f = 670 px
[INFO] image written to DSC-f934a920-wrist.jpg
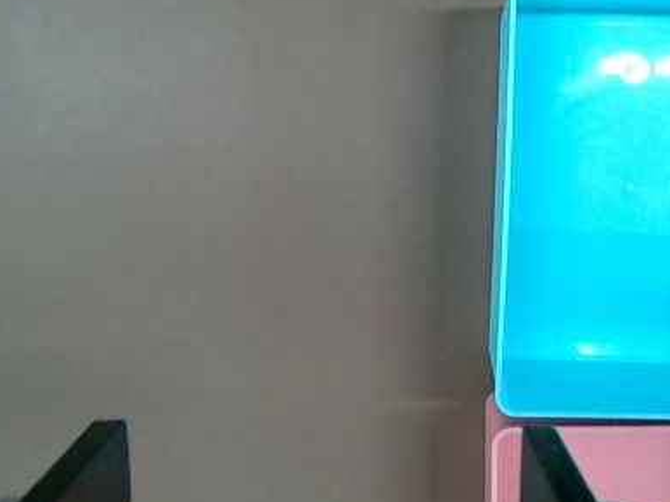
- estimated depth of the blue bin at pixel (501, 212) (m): 0.501
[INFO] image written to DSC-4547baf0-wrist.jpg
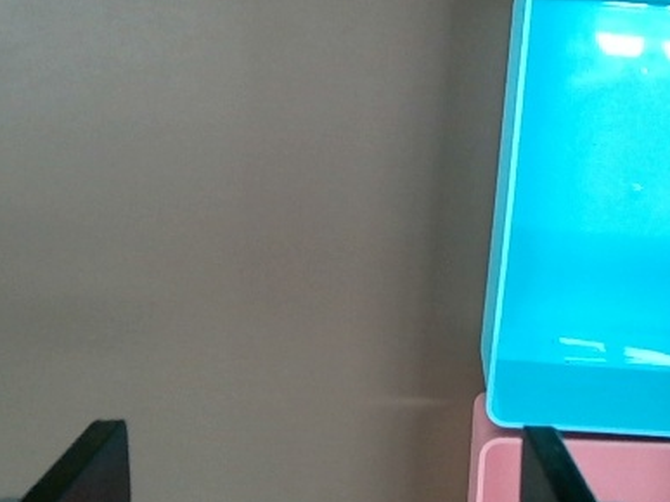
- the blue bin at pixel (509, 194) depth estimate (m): 0.440
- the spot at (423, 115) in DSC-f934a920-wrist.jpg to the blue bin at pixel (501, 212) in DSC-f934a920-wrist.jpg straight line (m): 0.114
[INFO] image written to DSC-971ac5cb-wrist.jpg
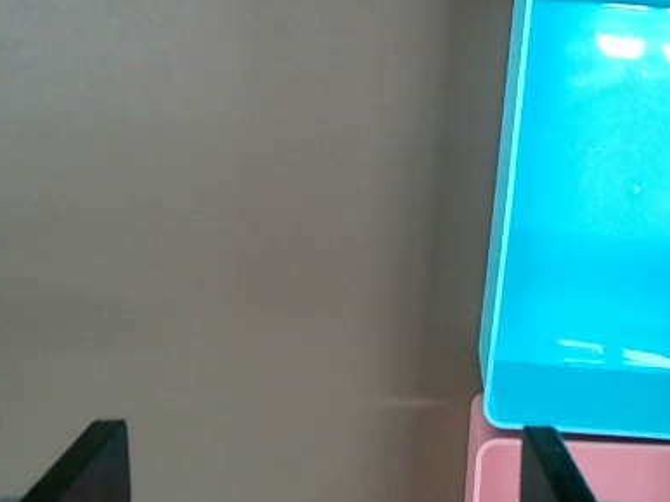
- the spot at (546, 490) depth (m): 0.127
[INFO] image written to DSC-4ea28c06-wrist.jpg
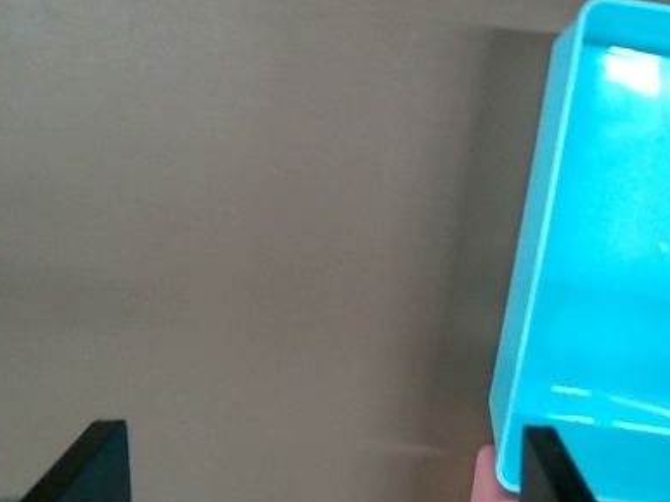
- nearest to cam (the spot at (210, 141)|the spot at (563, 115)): spot at (563, 115)
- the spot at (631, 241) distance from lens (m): 0.511
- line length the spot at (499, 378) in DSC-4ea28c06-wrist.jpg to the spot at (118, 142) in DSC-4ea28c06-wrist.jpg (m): 0.340
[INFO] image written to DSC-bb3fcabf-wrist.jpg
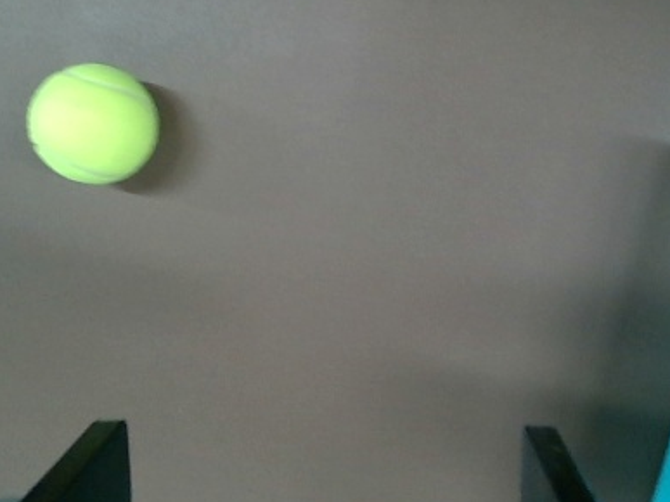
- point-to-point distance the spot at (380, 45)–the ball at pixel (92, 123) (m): 0.165
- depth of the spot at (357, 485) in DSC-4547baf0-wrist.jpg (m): 0.592
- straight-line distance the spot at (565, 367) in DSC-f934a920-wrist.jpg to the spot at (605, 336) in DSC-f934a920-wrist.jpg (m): 0.048
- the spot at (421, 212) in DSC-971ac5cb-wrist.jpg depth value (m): 0.540
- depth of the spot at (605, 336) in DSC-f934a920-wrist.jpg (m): 0.573
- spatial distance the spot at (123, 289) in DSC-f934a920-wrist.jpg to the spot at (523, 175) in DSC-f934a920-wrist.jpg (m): 0.359
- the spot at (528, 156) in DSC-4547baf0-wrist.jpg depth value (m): 0.526
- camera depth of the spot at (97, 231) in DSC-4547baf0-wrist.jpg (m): 0.562
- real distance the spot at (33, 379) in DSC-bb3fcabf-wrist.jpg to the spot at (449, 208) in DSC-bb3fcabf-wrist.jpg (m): 0.281
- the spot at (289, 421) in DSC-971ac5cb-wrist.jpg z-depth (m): 0.584
